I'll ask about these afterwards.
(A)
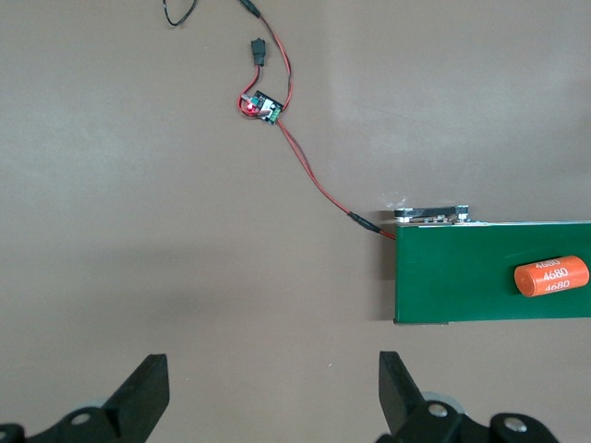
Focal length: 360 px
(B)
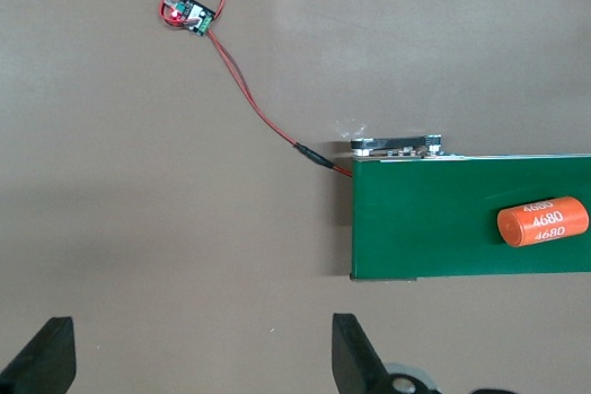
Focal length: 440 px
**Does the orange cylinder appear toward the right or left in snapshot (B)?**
right

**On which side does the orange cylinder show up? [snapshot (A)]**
right

